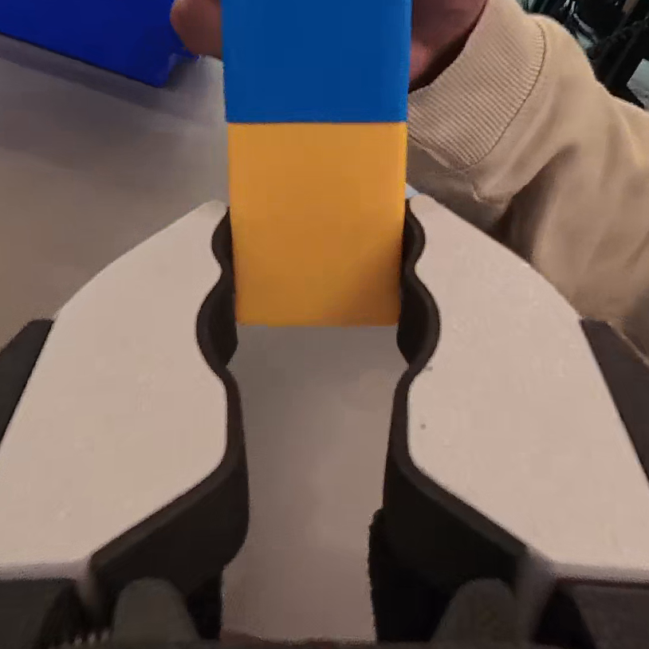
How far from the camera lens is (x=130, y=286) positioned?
0.323 feet

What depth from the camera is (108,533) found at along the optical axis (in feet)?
0.222

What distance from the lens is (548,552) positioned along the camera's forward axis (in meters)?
0.066

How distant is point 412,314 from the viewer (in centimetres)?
10.3

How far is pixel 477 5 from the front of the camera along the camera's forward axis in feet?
0.754

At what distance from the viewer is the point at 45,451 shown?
0.247 ft

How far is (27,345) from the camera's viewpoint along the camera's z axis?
89mm
